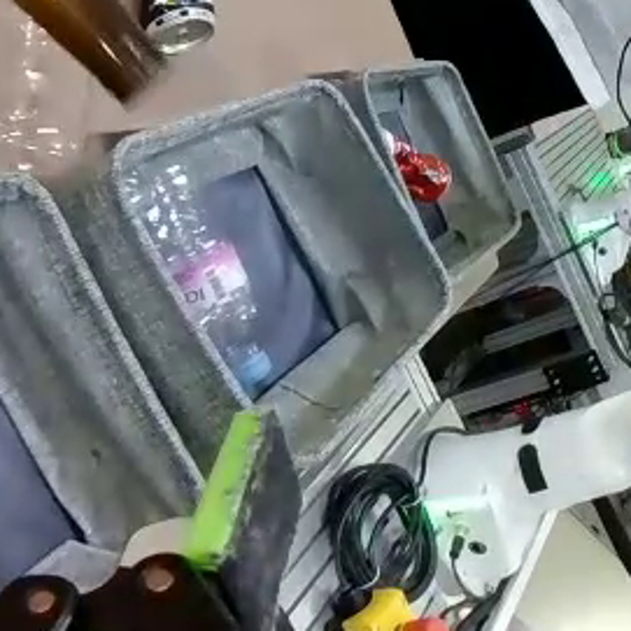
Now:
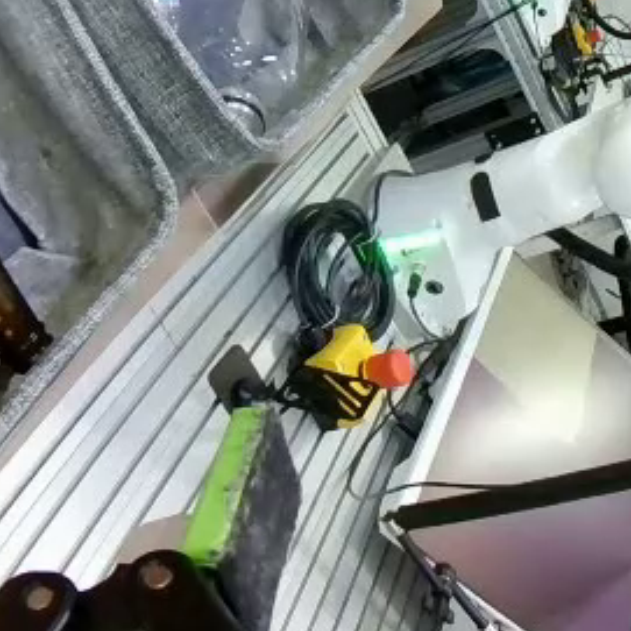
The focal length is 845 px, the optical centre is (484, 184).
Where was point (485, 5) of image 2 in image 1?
[546, 244]
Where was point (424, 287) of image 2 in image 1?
[468, 548]
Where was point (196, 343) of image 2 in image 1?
hidden
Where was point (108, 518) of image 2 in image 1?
out of view
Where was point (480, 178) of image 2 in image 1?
[527, 449]
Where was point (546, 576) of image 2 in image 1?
out of view
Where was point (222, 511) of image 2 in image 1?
on the gripper
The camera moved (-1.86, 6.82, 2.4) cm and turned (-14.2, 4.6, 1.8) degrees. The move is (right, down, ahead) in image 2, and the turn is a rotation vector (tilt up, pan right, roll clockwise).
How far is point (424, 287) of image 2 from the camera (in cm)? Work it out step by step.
In image 1: (468, 548)
Lens distortion: too large to triangulate
Depth by eye ≈ 102.1 cm
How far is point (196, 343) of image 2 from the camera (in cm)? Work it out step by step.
In image 1: hidden, so can't triangulate
Depth by eye ≈ 69.1 cm
